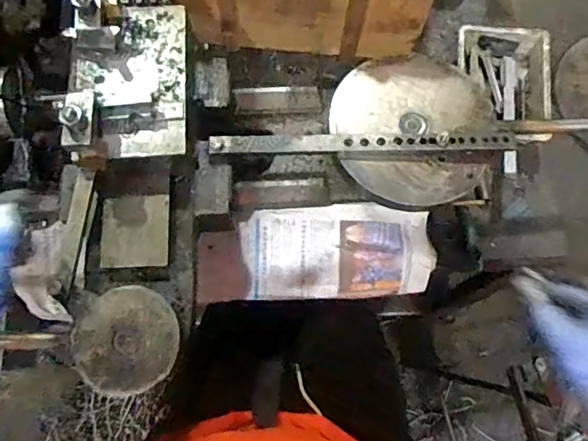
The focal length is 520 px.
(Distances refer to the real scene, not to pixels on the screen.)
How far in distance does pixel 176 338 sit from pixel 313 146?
0.250m

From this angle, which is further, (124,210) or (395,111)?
(395,111)

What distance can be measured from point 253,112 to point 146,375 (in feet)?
1.065

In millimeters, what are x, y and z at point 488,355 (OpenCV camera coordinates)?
(487, 340, 1308)

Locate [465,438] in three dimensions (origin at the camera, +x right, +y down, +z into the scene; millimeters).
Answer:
(424, 539, 1289)

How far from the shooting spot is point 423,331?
4.469 ft

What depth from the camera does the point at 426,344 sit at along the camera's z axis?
4.454 ft

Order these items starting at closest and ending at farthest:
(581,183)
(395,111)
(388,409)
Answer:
(395,111) < (388,409) < (581,183)

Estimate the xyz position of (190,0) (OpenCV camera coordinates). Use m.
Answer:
(-0.133, -0.284, 0.671)

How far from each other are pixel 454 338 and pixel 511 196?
0.742 metres

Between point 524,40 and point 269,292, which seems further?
point 524,40

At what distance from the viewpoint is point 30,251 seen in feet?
2.181

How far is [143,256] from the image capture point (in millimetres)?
528

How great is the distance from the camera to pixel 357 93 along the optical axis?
0.605m

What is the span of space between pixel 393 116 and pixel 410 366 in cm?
92.9

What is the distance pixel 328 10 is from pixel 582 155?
1203 millimetres

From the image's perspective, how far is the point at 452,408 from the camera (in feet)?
4.260

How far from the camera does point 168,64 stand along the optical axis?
21.62 inches

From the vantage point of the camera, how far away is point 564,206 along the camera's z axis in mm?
1576

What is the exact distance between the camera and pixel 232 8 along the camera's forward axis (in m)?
0.701

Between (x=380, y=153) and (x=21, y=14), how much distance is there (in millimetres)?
533

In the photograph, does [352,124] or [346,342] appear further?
[346,342]

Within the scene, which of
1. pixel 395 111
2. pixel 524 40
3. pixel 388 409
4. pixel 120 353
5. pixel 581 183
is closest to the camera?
pixel 120 353
